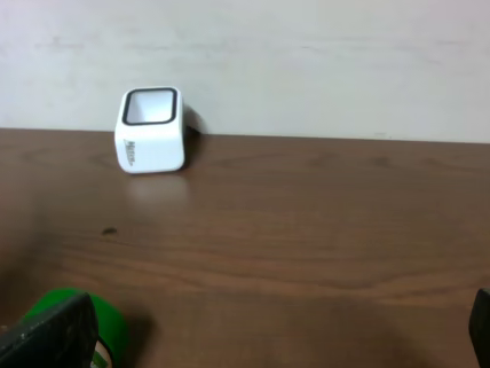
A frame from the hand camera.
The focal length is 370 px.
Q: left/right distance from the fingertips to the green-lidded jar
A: Left 109 mm
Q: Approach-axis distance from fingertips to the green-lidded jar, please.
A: Roughly 105 mm
